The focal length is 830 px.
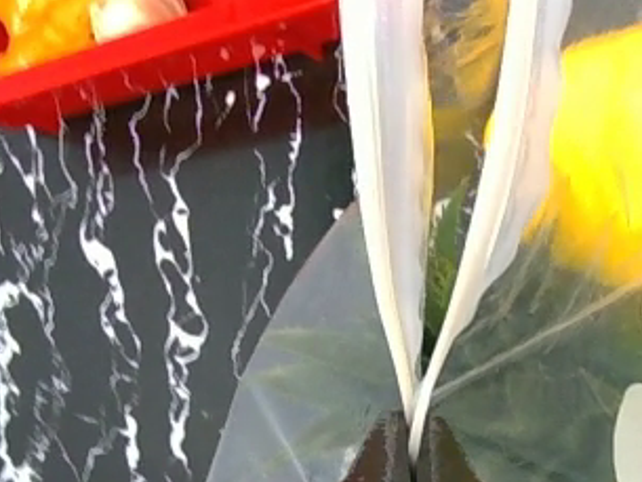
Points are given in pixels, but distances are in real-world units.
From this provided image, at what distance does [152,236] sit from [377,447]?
36.2 centimetres

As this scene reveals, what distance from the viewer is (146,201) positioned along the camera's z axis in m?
0.474

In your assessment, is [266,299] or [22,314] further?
[22,314]

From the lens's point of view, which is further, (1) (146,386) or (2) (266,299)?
(1) (146,386)

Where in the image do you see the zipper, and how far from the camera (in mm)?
(377, 131), 139 mm

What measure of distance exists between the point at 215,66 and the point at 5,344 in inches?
8.79

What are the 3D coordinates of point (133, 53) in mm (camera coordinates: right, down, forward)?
(-79, -79, 376)

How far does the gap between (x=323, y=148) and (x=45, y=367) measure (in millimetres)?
224

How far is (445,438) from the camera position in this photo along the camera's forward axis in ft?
0.414

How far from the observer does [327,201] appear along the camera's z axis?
1.360 feet

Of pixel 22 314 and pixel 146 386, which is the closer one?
pixel 146 386

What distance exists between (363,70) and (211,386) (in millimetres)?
330

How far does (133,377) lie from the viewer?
1.548 ft

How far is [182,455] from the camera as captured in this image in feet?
1.484

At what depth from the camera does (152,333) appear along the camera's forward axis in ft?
1.530

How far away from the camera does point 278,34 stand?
1.302ft

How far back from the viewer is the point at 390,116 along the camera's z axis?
0.458 feet

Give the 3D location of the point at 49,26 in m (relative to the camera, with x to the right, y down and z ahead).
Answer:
(-0.145, -0.115, 0.481)
